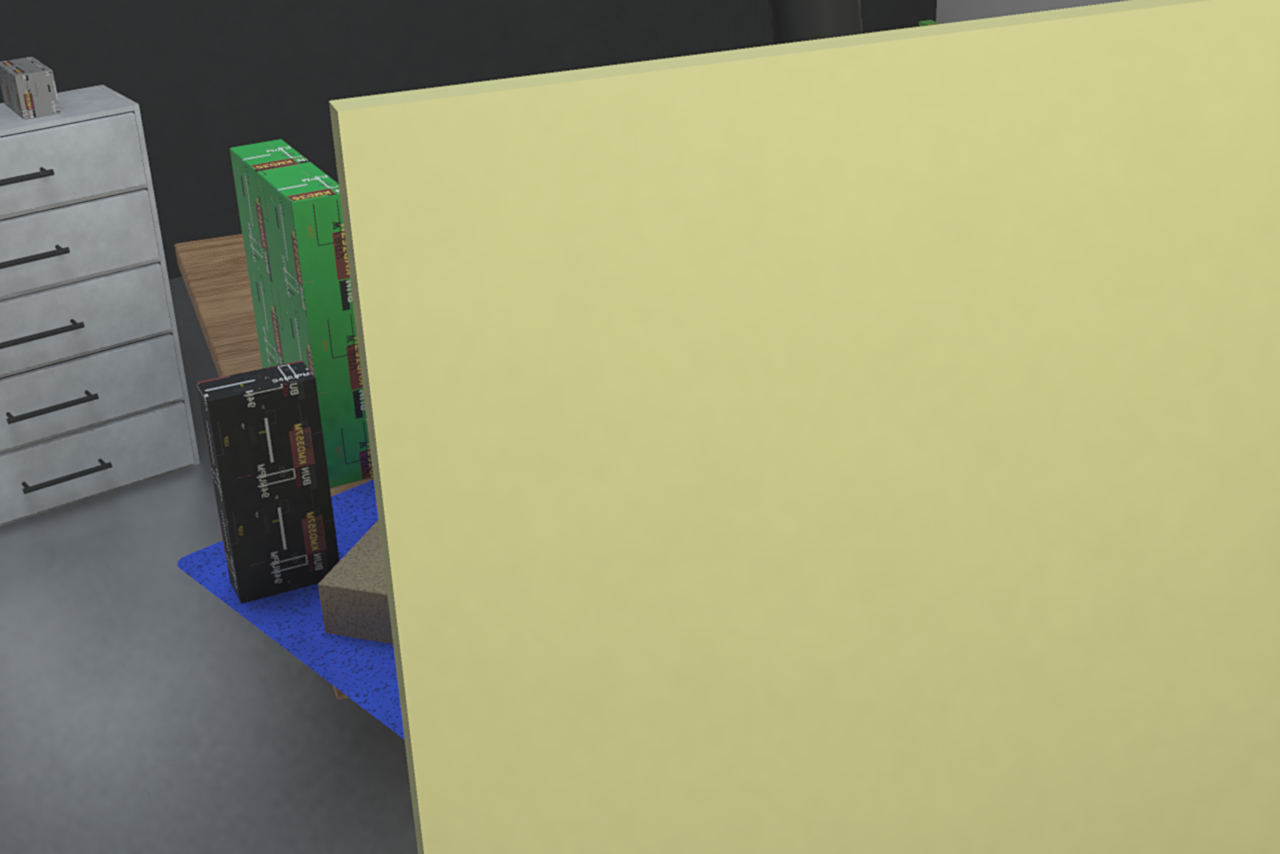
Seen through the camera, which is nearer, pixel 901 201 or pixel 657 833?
pixel 901 201

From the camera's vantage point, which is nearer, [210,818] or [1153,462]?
[1153,462]

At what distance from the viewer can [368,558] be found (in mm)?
1346

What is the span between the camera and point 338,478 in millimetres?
1559

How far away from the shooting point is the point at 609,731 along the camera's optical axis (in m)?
0.928

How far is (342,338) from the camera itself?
150.5cm

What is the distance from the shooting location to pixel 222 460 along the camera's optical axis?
1320 millimetres

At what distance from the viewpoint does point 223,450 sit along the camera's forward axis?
131.7 centimetres

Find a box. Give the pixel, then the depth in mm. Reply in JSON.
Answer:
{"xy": [304, 290], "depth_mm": 1470}

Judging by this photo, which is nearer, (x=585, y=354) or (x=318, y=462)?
(x=585, y=354)

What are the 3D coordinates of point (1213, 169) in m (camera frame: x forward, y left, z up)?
(0.919, -0.320, 0.144)

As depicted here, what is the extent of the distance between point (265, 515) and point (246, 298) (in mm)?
711

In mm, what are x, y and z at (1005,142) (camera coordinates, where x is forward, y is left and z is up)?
(862, -191, 149)

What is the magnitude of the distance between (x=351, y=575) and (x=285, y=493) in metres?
0.094

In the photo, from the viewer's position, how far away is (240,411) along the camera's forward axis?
131.1 centimetres

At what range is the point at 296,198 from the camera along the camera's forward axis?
144.0 centimetres

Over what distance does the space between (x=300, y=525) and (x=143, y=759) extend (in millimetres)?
1123

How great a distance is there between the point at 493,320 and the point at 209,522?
2.276 meters
